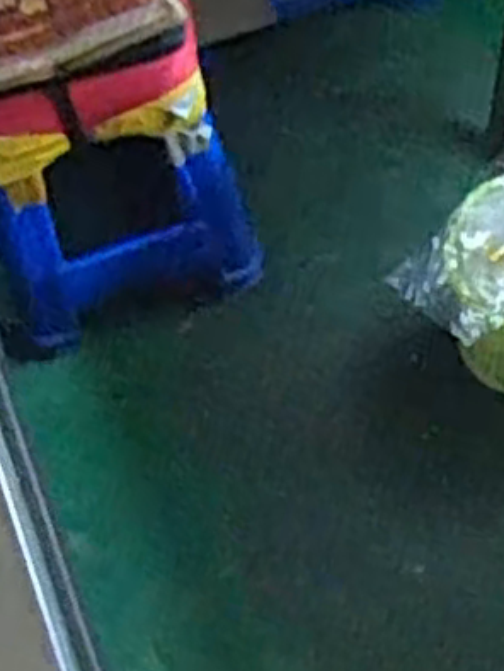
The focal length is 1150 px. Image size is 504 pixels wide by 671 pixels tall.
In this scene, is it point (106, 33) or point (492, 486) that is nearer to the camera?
point (106, 33)

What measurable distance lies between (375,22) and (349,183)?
0.262 meters

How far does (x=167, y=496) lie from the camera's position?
1616mm

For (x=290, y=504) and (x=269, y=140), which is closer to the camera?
(x=290, y=504)

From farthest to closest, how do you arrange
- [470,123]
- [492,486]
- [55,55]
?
1. [470,123]
2. [492,486]
3. [55,55]

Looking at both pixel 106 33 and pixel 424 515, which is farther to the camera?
pixel 424 515

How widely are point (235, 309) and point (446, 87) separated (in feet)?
1.641

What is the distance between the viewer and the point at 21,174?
1471 mm

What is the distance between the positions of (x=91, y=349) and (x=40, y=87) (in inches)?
15.74

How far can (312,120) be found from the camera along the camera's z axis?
1.987 m

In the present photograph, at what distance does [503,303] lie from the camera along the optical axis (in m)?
1.401

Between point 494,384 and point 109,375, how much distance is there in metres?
0.543

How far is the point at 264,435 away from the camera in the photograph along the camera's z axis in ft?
5.479

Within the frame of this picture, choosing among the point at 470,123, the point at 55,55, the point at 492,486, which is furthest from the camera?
the point at 470,123

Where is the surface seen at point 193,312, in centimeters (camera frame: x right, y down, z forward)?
(-8.3, -3.2, 167.6)

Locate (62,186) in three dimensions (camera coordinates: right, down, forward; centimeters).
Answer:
(-24.0, -18.7, 151.3)

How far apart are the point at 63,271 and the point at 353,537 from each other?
0.549 m

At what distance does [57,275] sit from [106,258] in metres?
0.070

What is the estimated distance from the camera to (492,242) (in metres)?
1.470

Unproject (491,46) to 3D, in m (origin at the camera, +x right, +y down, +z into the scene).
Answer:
(0.354, -0.424, 1.729)

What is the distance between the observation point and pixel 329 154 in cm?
198.8

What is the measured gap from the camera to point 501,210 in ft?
4.905

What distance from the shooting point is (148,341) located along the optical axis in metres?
1.664
